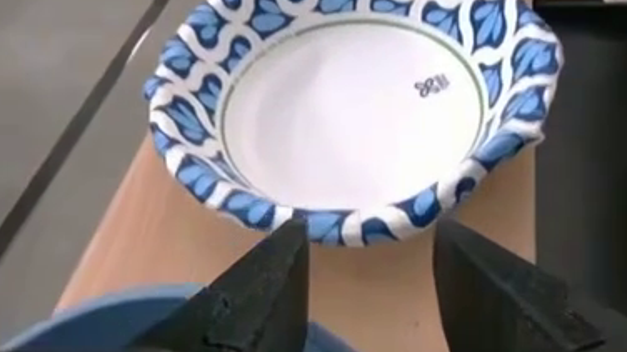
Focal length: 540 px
**which one closer to camera, the point at <104, 44> or the point at <391, 312>?**
point at <391, 312>

**which one closer to camera, the point at <12, 112> or the point at <237, 201>?**
point at <237, 201>

**which one closer to camera, the point at <119, 204> or the point at <402, 322>?**
point at <402, 322>

**If you measured straight from the point at <547, 69> to the point at <12, 112> with a ruler, what would you get, in centimeters? Roughly is fine. Digits only.**
203

**In this picture, how far from the camera is the point at <547, 69>, in centimeters? Roughly is fine. Digits only.**
21

